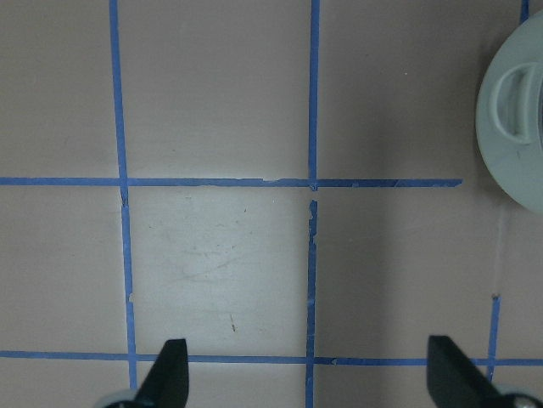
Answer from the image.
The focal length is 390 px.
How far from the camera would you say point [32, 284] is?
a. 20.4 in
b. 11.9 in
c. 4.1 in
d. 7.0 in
a.
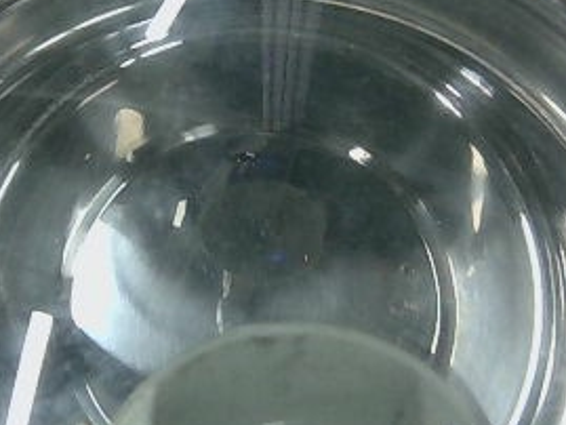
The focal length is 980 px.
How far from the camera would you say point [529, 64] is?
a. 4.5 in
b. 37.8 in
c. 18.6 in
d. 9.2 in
d.
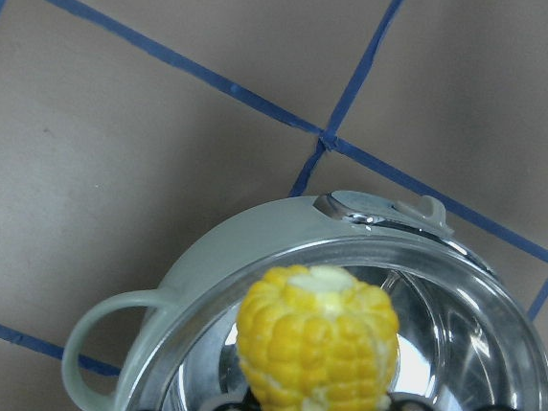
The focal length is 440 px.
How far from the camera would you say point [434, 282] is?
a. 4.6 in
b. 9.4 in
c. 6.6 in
b.
